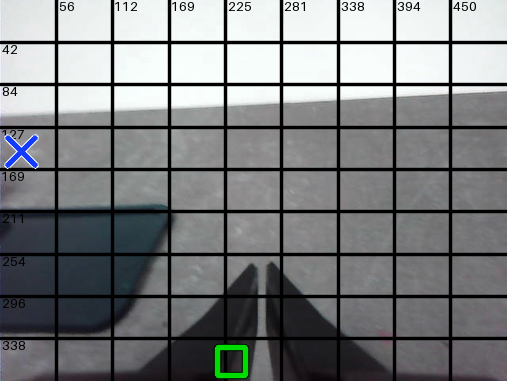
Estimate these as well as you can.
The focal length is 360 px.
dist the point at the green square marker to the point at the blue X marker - 66.0 cm.
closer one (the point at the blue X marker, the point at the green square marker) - The point at the green square marker.
